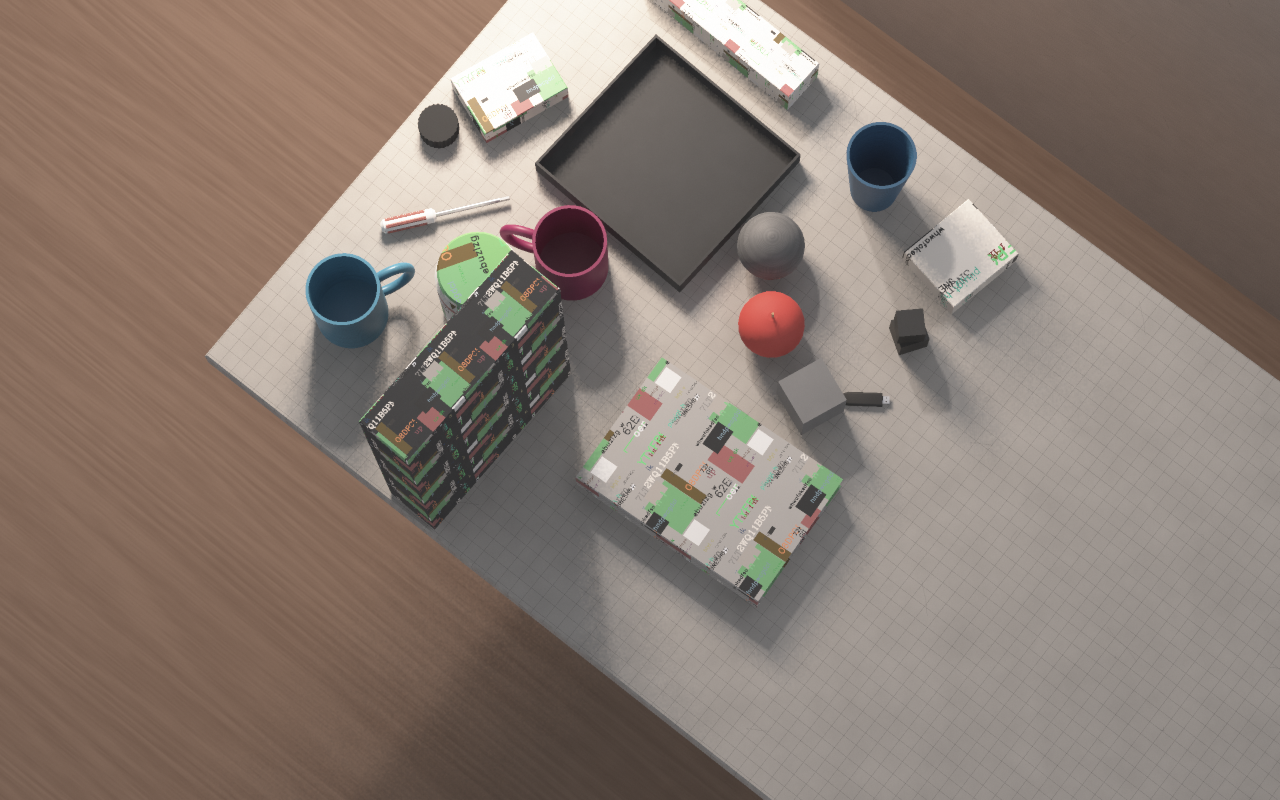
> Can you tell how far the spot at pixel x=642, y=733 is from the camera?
11.0 ft
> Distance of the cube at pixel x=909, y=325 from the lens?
9.1 ft
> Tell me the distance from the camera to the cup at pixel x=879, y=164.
9.4 ft
